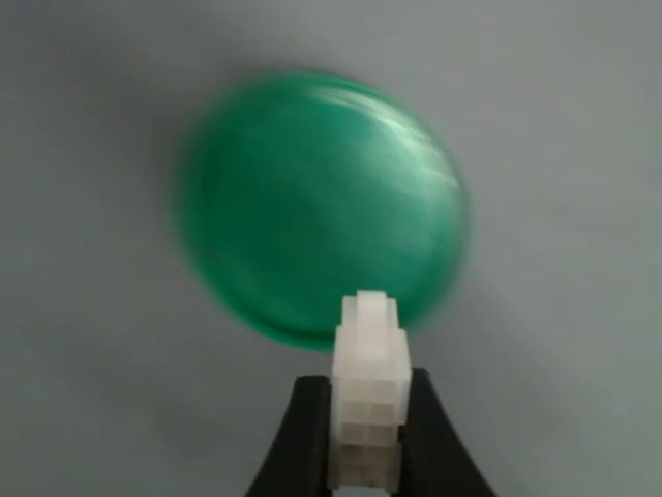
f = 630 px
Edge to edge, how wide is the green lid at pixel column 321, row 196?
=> 9.2 cm.
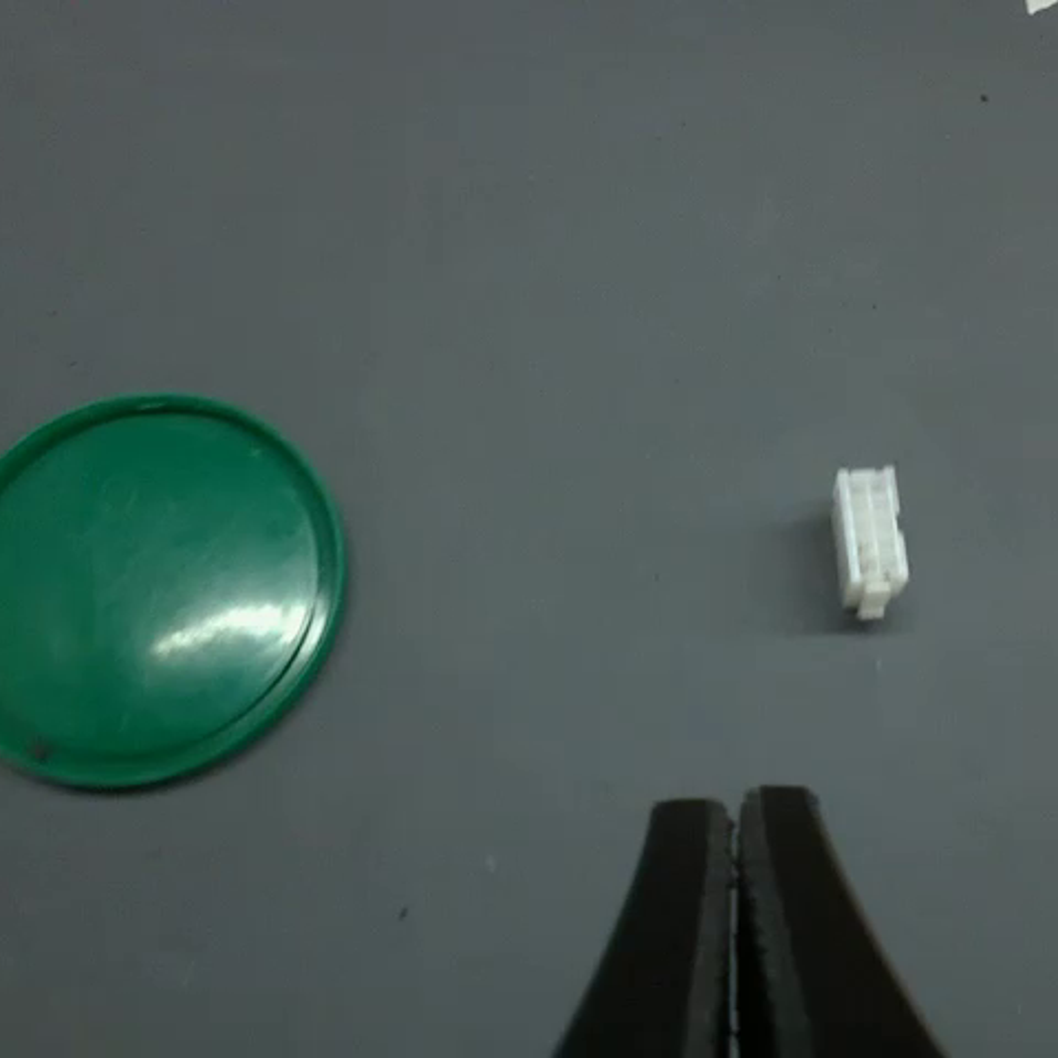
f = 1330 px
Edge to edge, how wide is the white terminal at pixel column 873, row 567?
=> 1.4 cm.
